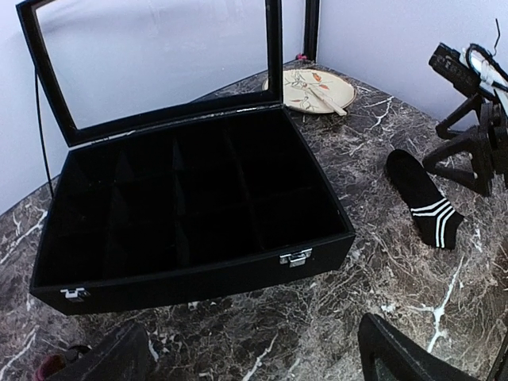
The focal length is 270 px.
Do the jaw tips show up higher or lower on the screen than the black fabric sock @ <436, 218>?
In the photo, the jaw tips appear lower than the black fabric sock @ <436, 218>.
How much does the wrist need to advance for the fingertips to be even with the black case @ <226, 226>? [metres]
It's 0.213 metres.
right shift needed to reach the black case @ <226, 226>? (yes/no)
no
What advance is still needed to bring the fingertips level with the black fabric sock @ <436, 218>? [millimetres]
Close to 226 millimetres.
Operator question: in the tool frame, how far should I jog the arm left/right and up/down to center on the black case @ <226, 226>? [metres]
Aligning the claw with the black case @ <226, 226> in the tool frame takes 0.026 metres to the left and 0.082 metres down.
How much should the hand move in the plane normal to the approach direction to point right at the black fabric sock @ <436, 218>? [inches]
Move the gripper 10.9 inches to the right and 3.4 inches down.
